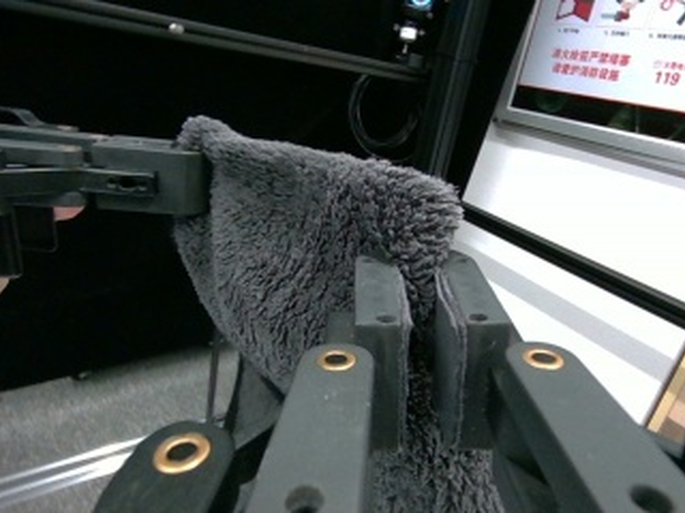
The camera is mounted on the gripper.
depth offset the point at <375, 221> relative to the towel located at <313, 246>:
-3 cm
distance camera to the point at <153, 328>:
139 cm
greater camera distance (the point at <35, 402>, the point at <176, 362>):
the point at <176, 362>
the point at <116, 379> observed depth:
148 cm
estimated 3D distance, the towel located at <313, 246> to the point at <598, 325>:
135 cm
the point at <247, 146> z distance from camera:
16 cm
